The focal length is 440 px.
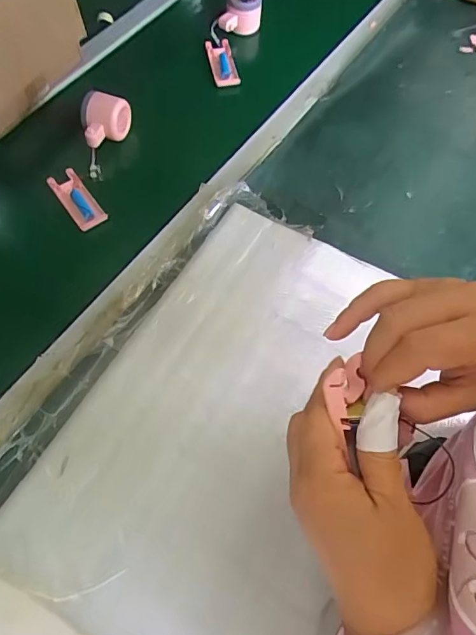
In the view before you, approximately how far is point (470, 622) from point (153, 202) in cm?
87.5

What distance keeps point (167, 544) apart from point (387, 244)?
458 millimetres

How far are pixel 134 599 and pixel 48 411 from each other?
210 millimetres

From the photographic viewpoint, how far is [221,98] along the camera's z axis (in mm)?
831

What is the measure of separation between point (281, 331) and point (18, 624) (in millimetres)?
389

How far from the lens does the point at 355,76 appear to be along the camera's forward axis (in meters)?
0.73

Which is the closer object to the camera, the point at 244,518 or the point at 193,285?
the point at 244,518

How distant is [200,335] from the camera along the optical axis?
1.708 ft

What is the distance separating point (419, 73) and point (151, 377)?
2.223 feet

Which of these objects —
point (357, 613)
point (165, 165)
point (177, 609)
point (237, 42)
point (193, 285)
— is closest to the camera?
point (357, 613)

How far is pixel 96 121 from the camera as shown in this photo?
24.71 inches

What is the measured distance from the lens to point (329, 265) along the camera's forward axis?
57.0 cm

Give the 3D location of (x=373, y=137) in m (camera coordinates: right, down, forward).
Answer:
(0.213, -0.283, 0.699)

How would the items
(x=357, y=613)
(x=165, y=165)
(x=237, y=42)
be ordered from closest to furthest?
(x=357, y=613) < (x=237, y=42) < (x=165, y=165)

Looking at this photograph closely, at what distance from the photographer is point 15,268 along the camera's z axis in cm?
102.8

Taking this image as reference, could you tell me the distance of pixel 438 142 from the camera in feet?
2.27

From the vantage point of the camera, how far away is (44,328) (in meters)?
1.12

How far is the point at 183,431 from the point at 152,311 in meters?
0.15

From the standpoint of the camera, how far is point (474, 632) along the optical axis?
0.18 m

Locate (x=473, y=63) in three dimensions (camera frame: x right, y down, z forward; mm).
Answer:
(411, -442, 774)

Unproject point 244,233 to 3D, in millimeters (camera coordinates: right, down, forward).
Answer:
(9, -110, 581)

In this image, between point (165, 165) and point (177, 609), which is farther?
point (165, 165)

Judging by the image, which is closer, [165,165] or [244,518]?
[244,518]
